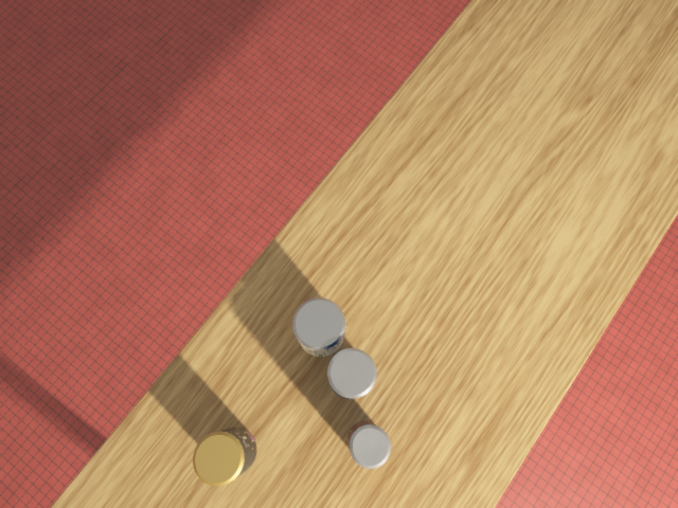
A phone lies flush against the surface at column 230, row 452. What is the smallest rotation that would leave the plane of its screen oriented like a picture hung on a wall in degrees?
90
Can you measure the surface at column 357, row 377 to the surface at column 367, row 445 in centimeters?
8.6
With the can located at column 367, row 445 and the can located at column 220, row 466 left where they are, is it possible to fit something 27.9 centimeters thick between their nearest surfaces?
no
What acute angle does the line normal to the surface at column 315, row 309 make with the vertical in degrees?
0
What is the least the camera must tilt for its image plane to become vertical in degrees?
74
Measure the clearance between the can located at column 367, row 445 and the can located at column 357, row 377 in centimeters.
3.5
